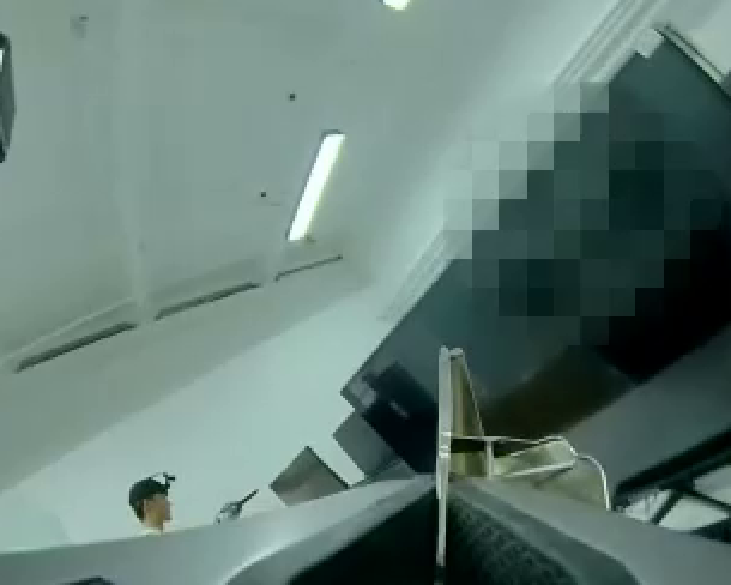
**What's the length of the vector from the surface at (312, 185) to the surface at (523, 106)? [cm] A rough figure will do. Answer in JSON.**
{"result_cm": 209}

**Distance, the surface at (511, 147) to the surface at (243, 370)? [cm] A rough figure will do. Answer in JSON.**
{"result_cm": 344}

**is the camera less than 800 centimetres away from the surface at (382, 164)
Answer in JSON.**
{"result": true}

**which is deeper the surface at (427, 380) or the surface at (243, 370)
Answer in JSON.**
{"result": "surface at (243, 370)"}

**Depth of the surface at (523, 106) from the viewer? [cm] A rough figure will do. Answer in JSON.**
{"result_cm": 298}

